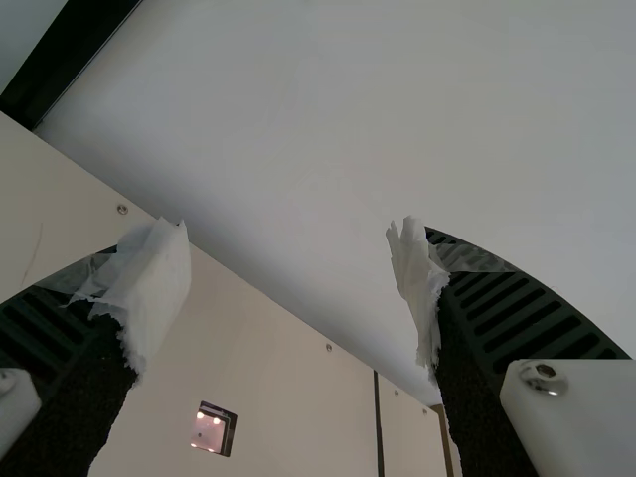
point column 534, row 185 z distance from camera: 20.5in
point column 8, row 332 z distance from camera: 3.1in
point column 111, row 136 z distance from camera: 19.9in
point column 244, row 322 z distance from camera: 23.7in
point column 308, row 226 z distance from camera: 23.6in
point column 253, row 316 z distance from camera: 24.4in
